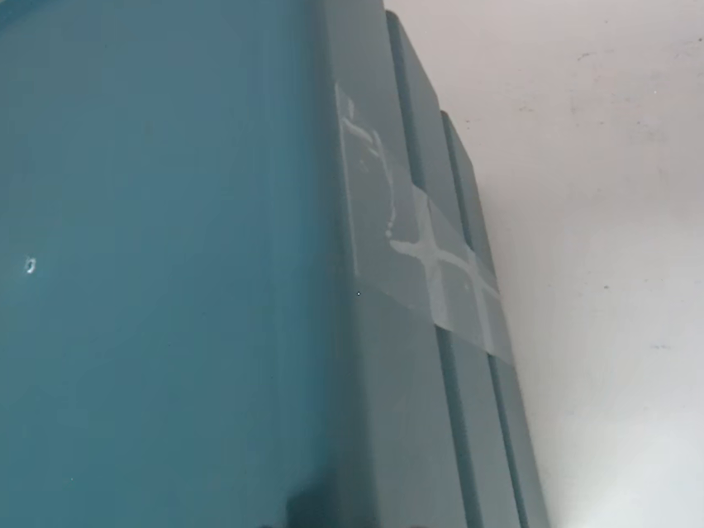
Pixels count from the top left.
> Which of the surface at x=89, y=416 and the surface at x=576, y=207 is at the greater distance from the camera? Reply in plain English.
From the camera's viewpoint, the farther of the surface at x=89, y=416 and the surface at x=576, y=207 is the surface at x=576, y=207.
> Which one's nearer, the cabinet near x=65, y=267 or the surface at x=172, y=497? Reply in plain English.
From the camera's viewpoint, the closer of the cabinet near x=65, y=267 and the surface at x=172, y=497 is the surface at x=172, y=497.
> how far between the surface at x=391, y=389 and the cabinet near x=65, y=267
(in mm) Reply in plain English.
A straight line from the surface at x=391, y=389 to the cabinet near x=65, y=267 would be 104 mm long.
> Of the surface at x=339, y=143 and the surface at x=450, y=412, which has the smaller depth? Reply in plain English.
Depth-wise, of the surface at x=339, y=143 and the surface at x=450, y=412, the nearer is the surface at x=339, y=143.
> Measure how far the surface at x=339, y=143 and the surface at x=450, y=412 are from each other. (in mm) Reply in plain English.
The straight-line distance between the surface at x=339, y=143 and the surface at x=450, y=412 is 72 mm.
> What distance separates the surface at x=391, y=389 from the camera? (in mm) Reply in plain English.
The surface at x=391, y=389 lies at roughly 110 mm from the camera.
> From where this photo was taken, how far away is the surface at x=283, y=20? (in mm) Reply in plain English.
From the viewpoint of this photo, the surface at x=283, y=20 is 124 mm away.
